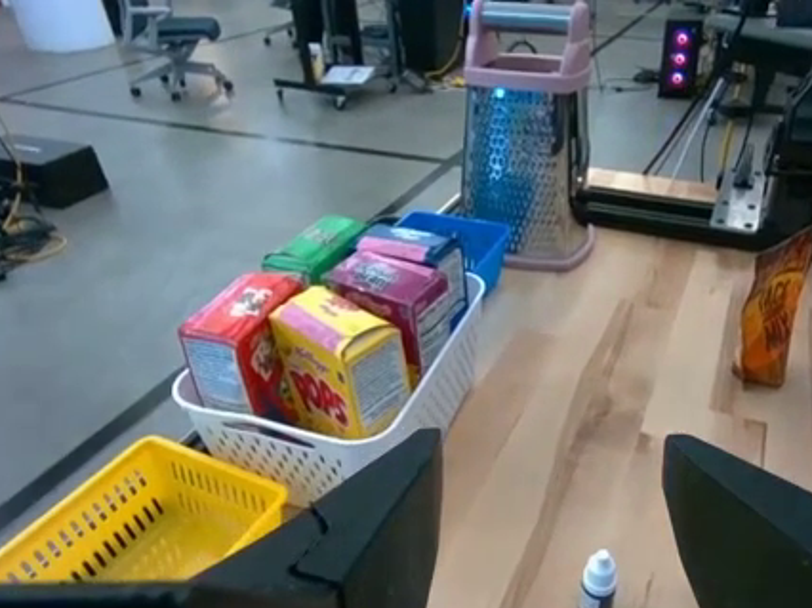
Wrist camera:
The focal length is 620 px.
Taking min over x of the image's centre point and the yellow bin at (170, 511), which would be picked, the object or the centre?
the object

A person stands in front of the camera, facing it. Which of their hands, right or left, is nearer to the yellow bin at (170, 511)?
right

